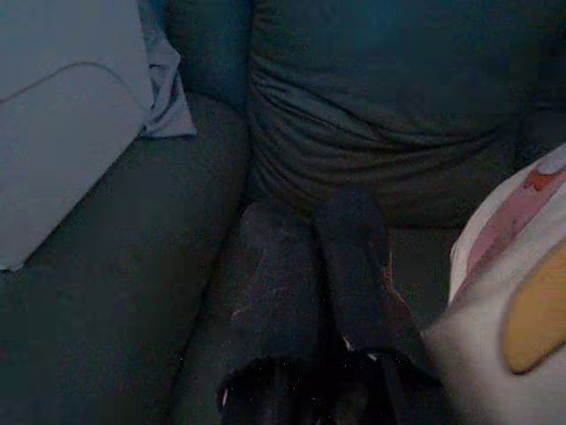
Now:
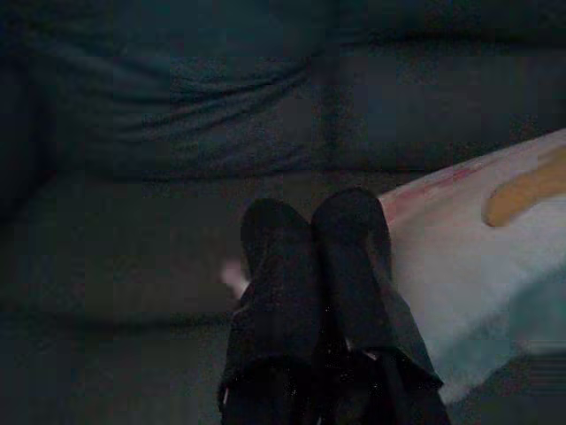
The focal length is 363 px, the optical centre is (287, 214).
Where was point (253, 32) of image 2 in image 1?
[465, 95]
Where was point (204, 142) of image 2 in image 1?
[396, 190]
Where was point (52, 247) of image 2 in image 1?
hidden
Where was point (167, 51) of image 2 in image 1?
[386, 106]
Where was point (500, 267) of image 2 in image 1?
out of view
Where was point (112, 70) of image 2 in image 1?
[333, 118]
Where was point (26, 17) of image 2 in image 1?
[270, 69]
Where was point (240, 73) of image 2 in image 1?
[444, 130]
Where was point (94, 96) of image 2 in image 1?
[310, 139]
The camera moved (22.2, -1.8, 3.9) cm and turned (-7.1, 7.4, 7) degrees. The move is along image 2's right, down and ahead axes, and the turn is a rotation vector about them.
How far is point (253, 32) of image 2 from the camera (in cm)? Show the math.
In image 1: (465, 95)
Lens distortion: small
Corrected for the turn = (465, 95) rotated by (7.1, -7.4, -7) degrees = (399, 32)
Parallax in x = 399 - 253 = 146 px
Pixels from centre = 399 - 287 = 112 px
Depth = (focal length × move right - pixels from centre × move ahead) / parallax = (363 × 22.2 - 112 × 3.9) / 146 = (8058.6 - 436.8) / 146 = 7621.8 / 146 = 52.2 cm
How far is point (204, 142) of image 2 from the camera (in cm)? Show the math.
In image 1: (396, 190)
Lens distortion: small
Corrected for the turn = (396, 190) rotated by (7.1, -7.4, -7) degrees = (342, 135)
Parallax in x = 342 - 204 = 138 px
Pixels from centre = 342 - 287 = 55 px
Depth = (focal length × move right - pixels from centre × move ahead) / parallax = (363 × 22.2 - 55 × 3.9) / 138 = (8058.6 - 214.5) / 138 = 7844.1 / 138 = 56.8 cm
